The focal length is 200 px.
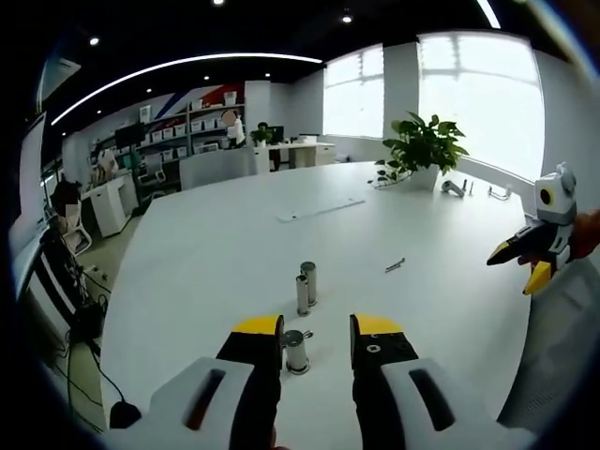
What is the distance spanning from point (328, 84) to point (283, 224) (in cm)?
439.3

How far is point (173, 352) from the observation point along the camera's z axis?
169 millimetres

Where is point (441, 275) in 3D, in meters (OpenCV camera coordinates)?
(0.237, 0.086, 0.306)

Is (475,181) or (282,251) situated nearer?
(282,251)

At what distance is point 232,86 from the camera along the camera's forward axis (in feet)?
13.23

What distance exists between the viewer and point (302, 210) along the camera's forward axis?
56.4cm

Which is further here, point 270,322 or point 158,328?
point 158,328

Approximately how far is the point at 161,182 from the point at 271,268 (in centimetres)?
421.1

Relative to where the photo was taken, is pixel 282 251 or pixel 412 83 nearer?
pixel 282 251

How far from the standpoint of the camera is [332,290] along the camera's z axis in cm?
29.2

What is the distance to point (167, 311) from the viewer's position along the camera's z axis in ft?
0.74

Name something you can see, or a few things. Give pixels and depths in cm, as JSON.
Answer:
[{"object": "lone metal pin", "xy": [297, 351], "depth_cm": 15.1}]

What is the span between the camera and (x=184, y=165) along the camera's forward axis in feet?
2.77

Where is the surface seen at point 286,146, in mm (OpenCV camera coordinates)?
(-450, -1359, 3070)

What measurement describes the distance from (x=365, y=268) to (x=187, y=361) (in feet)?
1.02

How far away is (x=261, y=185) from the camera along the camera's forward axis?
82.0cm

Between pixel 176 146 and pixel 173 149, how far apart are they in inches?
3.93

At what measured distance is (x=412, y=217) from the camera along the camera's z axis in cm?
53.5
